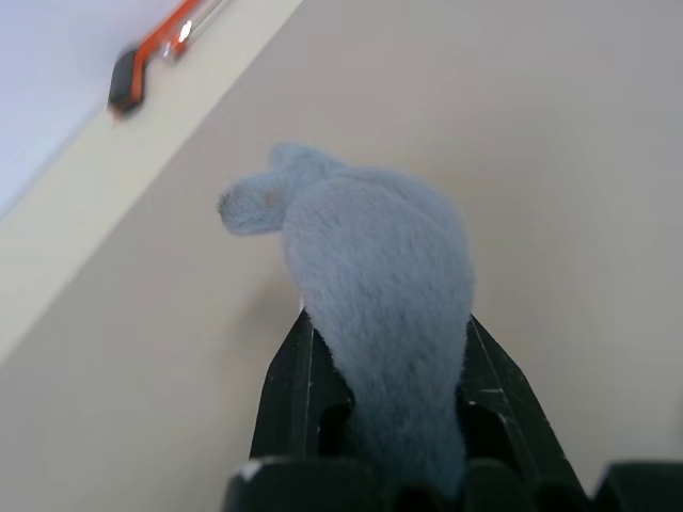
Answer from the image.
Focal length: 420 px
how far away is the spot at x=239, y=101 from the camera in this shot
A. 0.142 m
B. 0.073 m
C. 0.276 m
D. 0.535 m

C

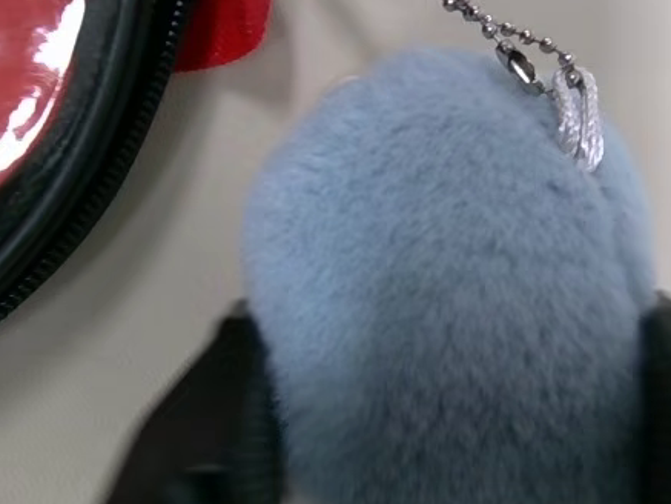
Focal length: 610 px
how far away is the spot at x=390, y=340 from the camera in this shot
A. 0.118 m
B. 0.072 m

B

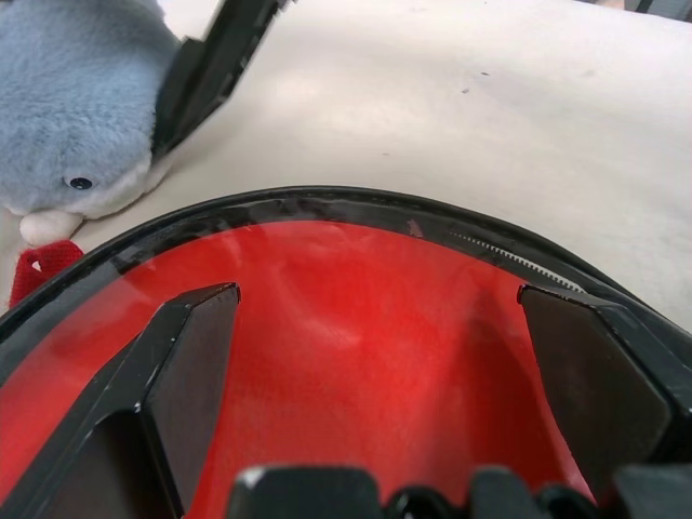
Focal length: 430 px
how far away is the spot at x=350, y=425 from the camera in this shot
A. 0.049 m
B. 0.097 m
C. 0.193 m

B

